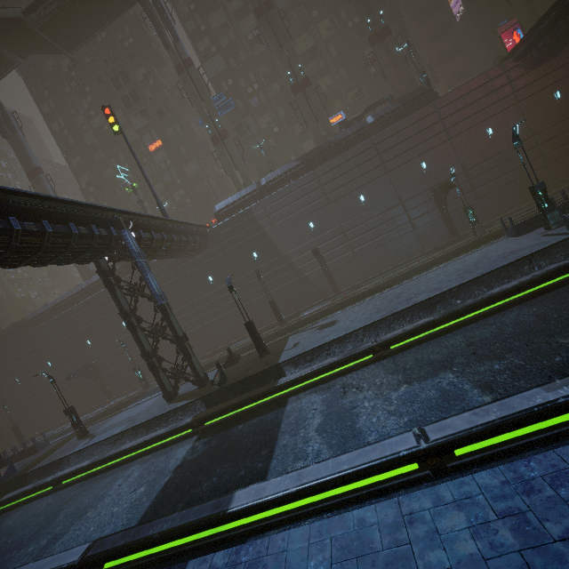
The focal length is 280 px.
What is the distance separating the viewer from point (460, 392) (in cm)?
821

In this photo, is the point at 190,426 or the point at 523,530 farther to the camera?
the point at 190,426

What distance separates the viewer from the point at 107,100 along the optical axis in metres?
42.2

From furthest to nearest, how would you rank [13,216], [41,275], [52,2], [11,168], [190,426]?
[11,168]
[41,275]
[52,2]
[190,426]
[13,216]

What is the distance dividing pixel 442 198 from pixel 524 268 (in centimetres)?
1457

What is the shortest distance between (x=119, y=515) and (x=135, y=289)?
11.5 meters

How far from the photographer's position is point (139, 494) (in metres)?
11.5

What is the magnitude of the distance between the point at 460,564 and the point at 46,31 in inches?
1915

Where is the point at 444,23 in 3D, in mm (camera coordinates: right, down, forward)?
(20334, -33248, 36250)

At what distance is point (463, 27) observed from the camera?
114 feet

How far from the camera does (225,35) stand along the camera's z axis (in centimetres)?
3841

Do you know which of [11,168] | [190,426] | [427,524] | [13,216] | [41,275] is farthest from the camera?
[11,168]

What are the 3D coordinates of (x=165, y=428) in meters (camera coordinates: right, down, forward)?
(-6.41, 7.76, 15.38)

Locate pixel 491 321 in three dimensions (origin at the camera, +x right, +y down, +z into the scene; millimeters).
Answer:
(8134, 1452, 11195)

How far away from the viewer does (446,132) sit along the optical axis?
2600 centimetres

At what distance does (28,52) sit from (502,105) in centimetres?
5156

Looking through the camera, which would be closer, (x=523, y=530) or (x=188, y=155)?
(x=523, y=530)

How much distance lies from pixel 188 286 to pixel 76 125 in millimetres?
34193

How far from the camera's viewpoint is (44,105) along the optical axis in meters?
42.2

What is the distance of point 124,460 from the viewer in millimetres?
15375

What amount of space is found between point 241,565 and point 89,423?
27379mm

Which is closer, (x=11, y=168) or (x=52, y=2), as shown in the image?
(x=52, y=2)

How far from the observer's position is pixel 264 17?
3092cm
